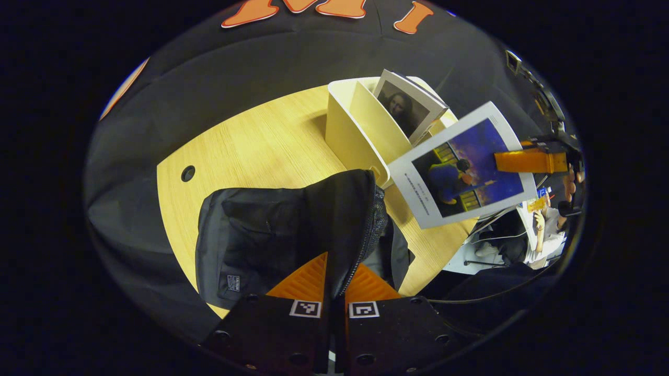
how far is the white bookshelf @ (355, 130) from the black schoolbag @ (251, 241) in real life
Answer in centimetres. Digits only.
31.3
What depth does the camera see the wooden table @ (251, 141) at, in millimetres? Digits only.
435
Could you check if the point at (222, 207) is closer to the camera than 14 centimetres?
no
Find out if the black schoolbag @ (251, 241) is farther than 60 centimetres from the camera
no
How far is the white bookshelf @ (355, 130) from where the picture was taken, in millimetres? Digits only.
287
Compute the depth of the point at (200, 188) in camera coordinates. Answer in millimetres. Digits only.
368
